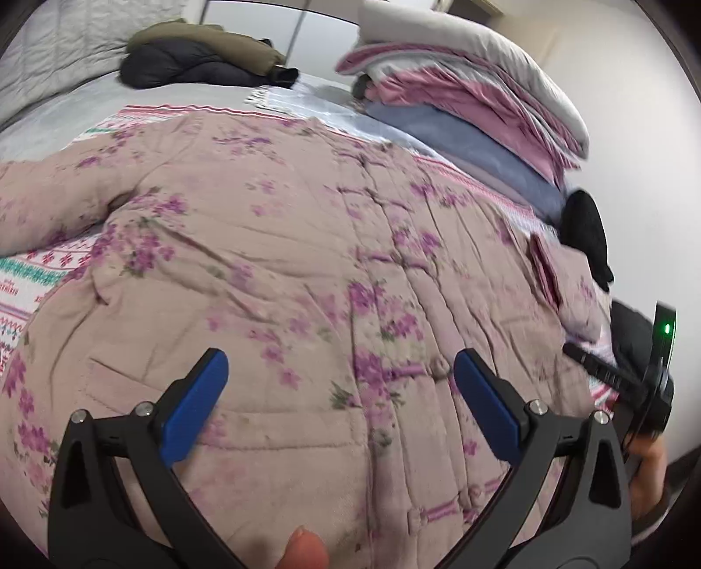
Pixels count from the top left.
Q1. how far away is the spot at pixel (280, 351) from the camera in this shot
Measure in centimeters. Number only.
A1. 16.4

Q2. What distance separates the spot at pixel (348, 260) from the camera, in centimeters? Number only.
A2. 24.7

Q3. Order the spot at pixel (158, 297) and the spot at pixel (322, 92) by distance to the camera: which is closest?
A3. spot at pixel (158, 297)

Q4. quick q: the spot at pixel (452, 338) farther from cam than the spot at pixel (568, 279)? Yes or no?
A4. No.

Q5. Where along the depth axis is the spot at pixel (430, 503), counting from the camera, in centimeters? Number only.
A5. 12.1

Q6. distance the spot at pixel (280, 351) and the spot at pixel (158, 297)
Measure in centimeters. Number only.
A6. 8.4

